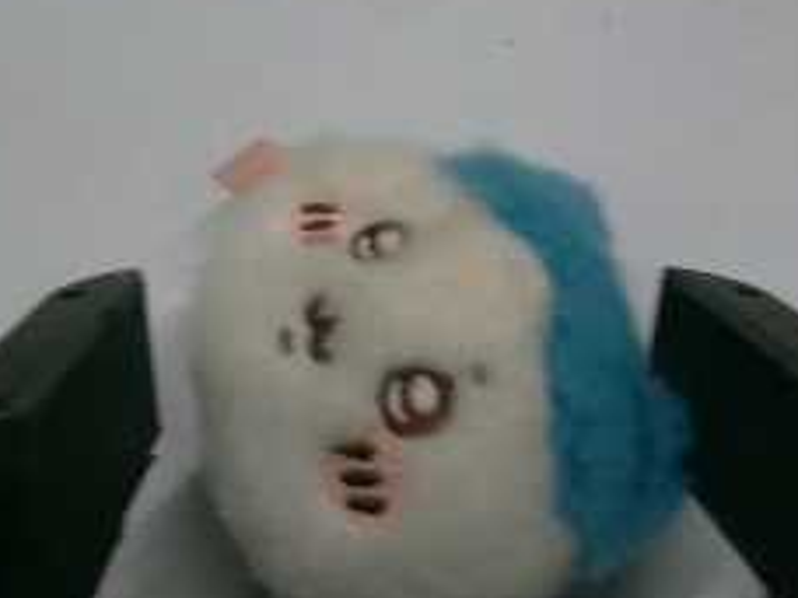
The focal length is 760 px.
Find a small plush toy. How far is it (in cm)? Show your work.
Location: (418, 400)
Edge pixels: (208, 450), (617, 284)
Span in pixels = sqrt((617 - 208)^2 + (450 - 284)^2) = 441 px
True span: about 5.1 cm
Distance = focal length * true span / span in pixels = 760 * 5.1 / 441 = 8.8 cm
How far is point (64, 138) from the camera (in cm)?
14.0
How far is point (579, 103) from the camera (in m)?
0.136
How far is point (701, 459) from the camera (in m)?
0.088
